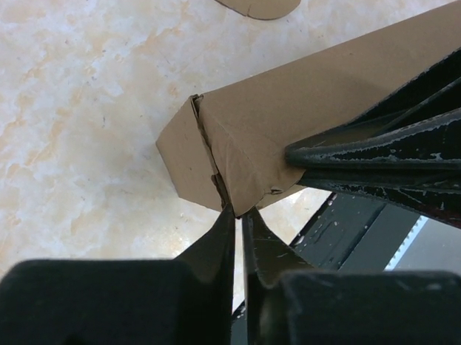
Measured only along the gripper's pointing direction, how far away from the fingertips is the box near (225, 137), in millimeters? 13 mm.
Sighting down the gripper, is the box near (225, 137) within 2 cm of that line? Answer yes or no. No.
